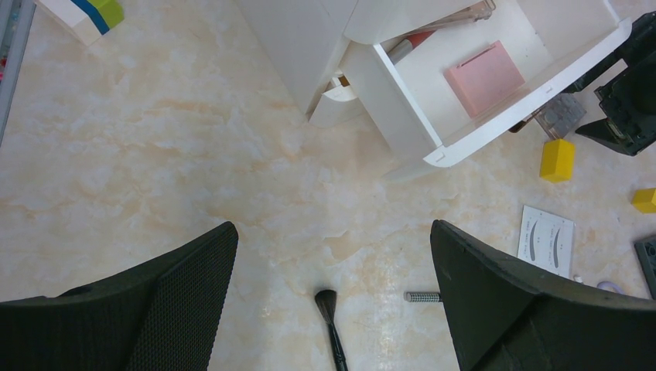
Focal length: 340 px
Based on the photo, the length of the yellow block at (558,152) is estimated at 6 cm.
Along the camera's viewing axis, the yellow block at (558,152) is 43 cm out.
